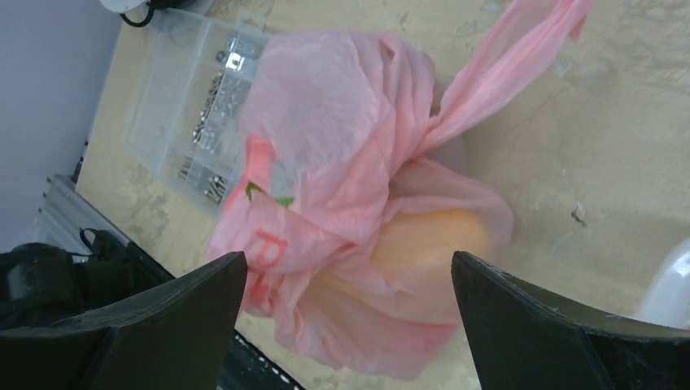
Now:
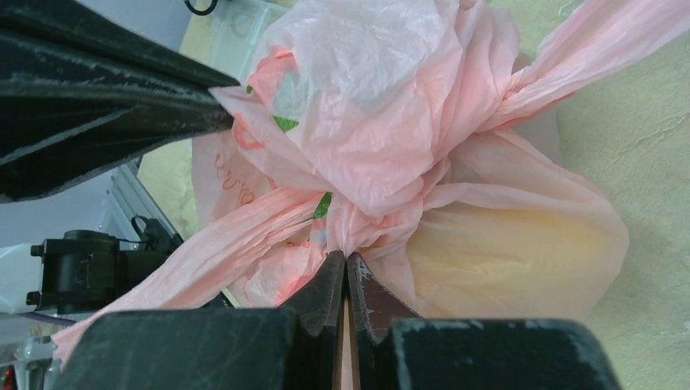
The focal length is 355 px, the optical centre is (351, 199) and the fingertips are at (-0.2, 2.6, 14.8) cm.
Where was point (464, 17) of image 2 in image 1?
[388, 72]
